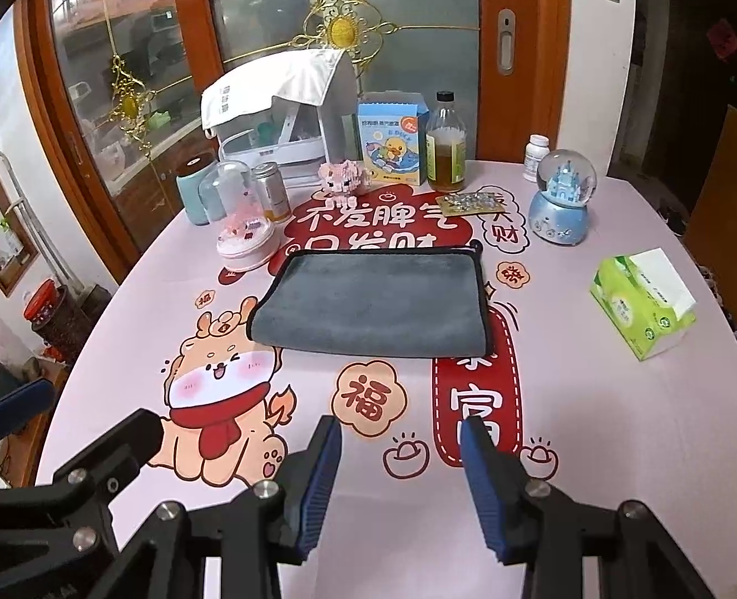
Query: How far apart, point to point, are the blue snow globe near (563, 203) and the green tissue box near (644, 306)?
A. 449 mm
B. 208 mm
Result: B
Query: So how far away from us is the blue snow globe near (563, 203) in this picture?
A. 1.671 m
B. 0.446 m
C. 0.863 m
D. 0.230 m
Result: B
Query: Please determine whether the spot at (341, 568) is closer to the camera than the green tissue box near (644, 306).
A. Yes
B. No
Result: A
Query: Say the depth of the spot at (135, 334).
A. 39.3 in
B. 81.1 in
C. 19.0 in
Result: C
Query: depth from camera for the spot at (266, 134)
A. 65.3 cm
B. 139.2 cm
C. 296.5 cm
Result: A
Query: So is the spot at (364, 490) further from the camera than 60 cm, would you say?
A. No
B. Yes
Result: A
